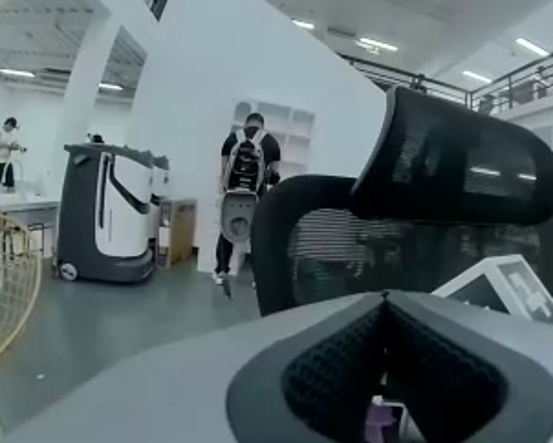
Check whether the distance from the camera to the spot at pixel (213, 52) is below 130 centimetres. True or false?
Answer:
False.
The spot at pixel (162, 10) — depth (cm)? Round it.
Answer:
312 centimetres.
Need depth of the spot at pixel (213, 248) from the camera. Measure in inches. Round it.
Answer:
119 inches.
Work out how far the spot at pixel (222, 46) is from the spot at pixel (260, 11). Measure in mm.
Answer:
671 millimetres.
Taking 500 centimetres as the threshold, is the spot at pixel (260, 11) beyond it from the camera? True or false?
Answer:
False.
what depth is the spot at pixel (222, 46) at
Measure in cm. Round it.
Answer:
306 centimetres.
